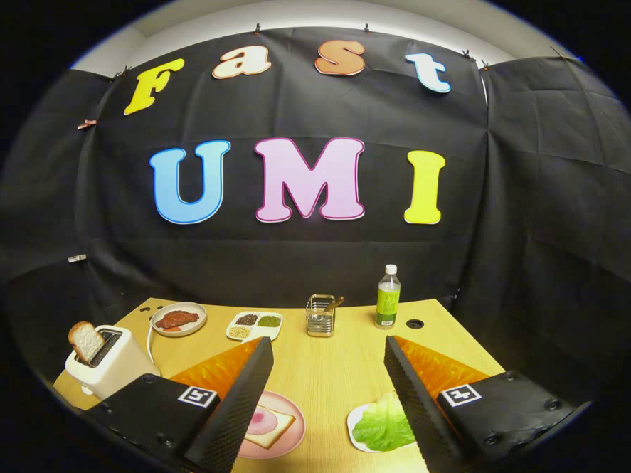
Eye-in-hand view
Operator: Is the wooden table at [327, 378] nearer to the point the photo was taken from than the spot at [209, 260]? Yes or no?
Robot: yes
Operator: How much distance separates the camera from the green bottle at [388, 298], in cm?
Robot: 58.5
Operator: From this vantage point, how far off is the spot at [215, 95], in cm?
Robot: 68.2
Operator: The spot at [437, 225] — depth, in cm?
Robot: 85.0
